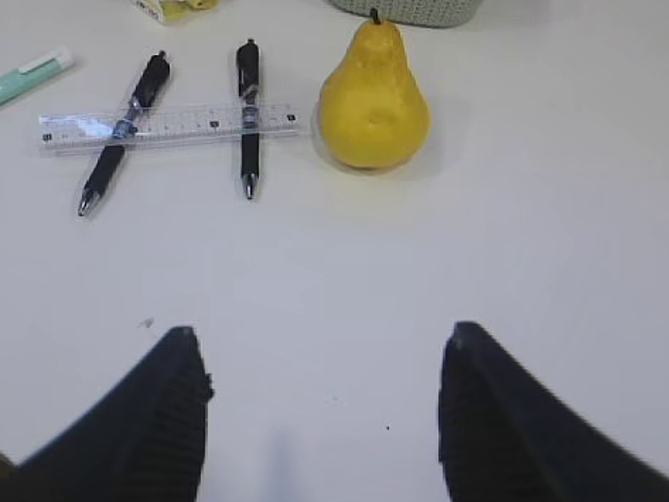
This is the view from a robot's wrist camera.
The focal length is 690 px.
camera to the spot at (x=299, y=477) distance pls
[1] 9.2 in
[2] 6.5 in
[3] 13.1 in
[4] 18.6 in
3
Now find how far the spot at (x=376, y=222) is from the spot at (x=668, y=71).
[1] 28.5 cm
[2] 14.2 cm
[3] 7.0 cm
1
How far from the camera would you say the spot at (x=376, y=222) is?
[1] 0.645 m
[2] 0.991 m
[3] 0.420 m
3
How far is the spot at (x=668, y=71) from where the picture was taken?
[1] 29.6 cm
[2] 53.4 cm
2
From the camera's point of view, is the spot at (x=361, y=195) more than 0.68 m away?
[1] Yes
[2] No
2
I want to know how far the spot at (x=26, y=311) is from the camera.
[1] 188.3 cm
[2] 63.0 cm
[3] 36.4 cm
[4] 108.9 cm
3
